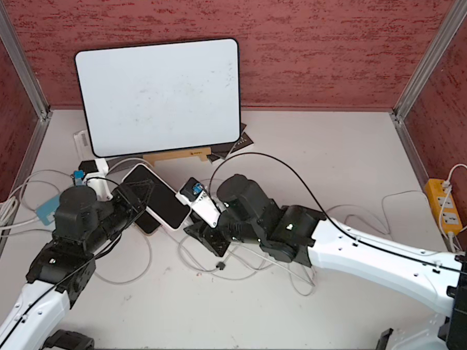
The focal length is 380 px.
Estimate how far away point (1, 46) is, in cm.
104.2
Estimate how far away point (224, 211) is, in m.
0.692
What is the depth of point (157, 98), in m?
0.998
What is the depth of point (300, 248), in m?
0.537
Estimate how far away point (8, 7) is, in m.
0.996
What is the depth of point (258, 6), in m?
0.987
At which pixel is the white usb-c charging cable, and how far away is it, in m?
(149, 246), 0.935 m
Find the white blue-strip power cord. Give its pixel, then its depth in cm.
(6, 207), 99.9 cm
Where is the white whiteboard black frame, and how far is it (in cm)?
(149, 97), 99.2 cm
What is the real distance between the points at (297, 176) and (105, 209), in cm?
34.2
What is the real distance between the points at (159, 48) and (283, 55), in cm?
38.5
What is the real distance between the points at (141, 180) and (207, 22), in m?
0.498
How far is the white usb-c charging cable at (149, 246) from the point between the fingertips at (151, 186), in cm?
23.3
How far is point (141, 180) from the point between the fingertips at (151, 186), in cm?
2.6
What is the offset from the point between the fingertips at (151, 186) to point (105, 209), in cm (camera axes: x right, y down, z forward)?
-6.8, 3.1, -10.3
